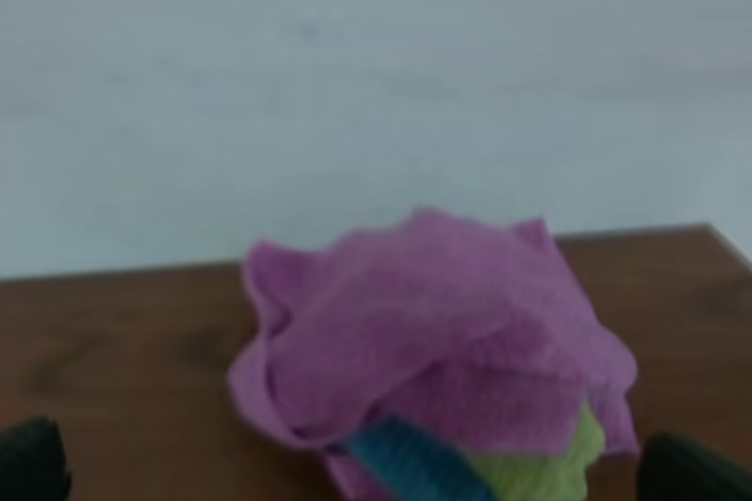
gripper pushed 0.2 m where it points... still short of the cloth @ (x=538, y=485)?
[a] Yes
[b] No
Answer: [b] No
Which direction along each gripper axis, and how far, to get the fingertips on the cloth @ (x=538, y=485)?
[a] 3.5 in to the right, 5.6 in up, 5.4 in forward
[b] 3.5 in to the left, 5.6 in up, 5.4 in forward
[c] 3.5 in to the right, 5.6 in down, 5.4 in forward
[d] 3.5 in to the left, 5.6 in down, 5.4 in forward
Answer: [c] 3.5 in to the right, 5.6 in down, 5.4 in forward
